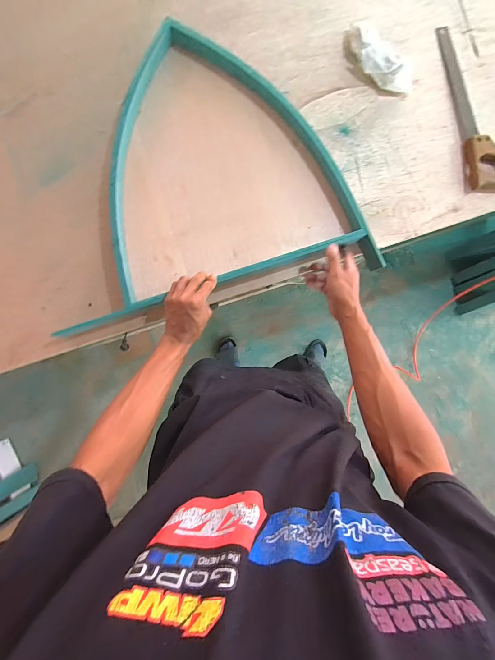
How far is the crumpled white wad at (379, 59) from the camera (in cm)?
59.7
